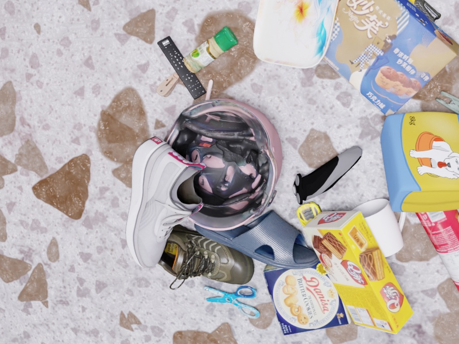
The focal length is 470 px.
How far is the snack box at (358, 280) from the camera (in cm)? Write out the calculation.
Opposite edges: (324, 211), (396, 333)
Physical span across the line of sight ~ 26.4 cm
Apparent span = sqrt((396 - 324)**2 + (333 - 211)**2) = 142 px
Depth = focal length * physical span / apparent span = 470 * 26.4 / 142 = 87.4 cm
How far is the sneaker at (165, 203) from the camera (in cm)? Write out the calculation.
Opposite edges: (158, 137), (145, 267)
Physical span across the line of sight ~ 23.9 cm
Apparent span = sqrt((158 - 145)**2 + (267 - 137)**2) = 131 px
Depth = focal length * physical span / apparent span = 470 * 23.9 / 131 = 85.7 cm
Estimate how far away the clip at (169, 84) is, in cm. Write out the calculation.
Opposite edges: (177, 74), (159, 95)
Physical span across the line of sight ~ 5.7 cm
Apparent span = sqrt((177 - 159)**2 + (95 - 74)**2) = 28 px
Depth = focal length * physical span / apparent span = 470 * 5.7 / 28 = 95.7 cm
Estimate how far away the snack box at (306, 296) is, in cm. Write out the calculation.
Opposite edges: (266, 265), (349, 322)
Physical span across the line of sight ~ 20.7 cm
Apparent span = sqrt((349 - 266)**2 + (322 - 265)**2) = 101 px
Depth = focal length * physical span / apparent span = 470 * 20.7 / 101 = 96.3 cm
